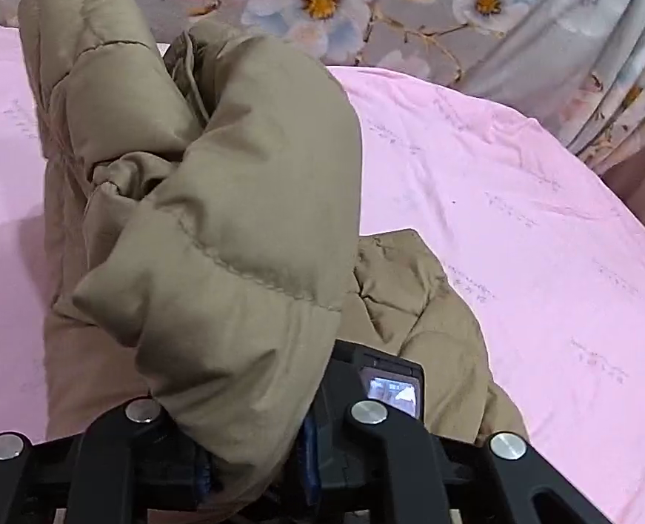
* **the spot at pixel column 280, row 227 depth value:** 3.2 in.
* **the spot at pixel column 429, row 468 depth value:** 2.7 in.
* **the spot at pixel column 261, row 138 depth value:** 3.3 in.
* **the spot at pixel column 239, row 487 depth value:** 3.2 in.
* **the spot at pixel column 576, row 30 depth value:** 28.6 in.
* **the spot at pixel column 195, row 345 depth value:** 2.8 in.
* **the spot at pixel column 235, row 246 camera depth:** 3.0 in.
